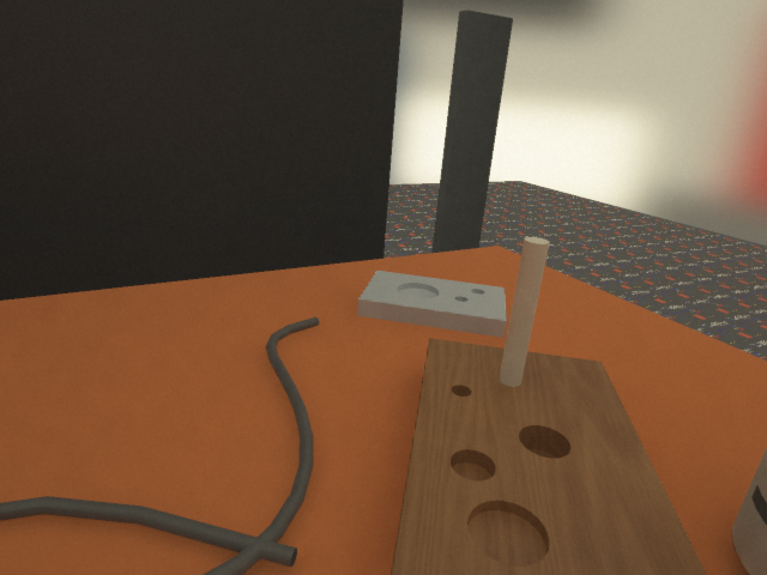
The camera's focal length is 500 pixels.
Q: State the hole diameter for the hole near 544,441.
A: Approx. 20 millimeters
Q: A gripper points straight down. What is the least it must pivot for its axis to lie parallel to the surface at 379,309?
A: Approx. 0°
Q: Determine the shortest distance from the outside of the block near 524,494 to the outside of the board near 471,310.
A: Approx. 54 millimeters
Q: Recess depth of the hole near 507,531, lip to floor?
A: Approx. 4 millimeters
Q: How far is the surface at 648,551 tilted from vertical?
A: Approx. 90°
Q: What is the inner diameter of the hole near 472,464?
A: Approx. 16 millimeters
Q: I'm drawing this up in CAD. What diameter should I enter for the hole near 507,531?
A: Approx. 25 millimeters
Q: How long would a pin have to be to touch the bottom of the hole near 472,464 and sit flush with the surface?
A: Approx. 6 millimeters
